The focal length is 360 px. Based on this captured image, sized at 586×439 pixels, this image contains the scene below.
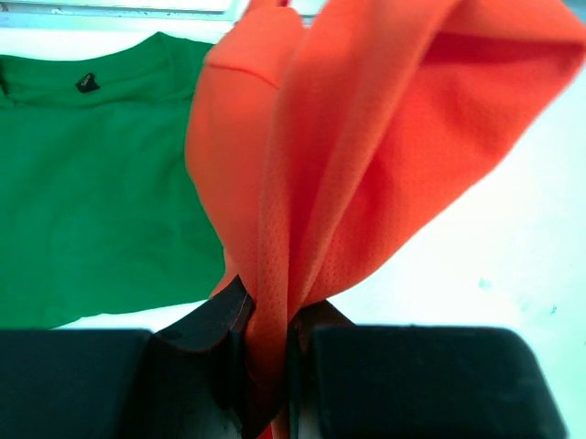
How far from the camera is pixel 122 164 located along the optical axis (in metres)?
0.305

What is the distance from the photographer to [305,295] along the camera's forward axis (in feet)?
0.297

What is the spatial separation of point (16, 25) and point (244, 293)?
35.4 centimetres

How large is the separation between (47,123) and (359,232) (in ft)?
0.996

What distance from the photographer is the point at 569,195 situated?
39.2 cm

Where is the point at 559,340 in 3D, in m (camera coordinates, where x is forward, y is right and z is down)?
(0.409, 0.313, 0.133)

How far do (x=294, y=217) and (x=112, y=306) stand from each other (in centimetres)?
28.7

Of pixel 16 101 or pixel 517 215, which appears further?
pixel 517 215

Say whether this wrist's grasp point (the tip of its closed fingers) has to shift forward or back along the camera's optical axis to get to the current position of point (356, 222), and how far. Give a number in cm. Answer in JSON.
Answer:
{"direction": "back", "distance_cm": 4.7}

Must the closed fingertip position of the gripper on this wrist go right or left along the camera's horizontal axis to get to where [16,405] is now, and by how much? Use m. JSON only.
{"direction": "left", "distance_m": 0.017}

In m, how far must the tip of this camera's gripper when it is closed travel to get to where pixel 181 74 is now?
0.225

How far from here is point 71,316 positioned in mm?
317

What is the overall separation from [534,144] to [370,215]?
0.375m

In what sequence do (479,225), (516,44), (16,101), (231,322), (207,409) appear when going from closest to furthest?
(207,409) → (231,322) → (516,44) → (16,101) → (479,225)

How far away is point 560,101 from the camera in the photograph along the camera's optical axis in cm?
37.8

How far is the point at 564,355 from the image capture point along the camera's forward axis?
41.2 centimetres

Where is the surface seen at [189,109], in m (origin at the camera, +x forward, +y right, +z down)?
(0.299, -0.084, -0.098)

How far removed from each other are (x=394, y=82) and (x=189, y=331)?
0.074 m

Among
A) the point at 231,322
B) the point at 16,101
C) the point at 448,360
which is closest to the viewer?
the point at 448,360

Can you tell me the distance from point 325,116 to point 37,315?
13.15 inches

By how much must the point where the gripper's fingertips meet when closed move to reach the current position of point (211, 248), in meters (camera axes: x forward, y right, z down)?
(0.170, -0.064, 0.003)

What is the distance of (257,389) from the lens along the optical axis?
0.087m

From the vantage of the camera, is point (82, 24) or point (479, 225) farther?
point (479, 225)

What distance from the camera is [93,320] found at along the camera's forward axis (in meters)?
0.339

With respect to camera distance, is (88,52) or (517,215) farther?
(517,215)

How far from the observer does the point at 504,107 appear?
118 mm

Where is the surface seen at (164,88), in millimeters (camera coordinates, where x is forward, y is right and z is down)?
(300, -105, -116)
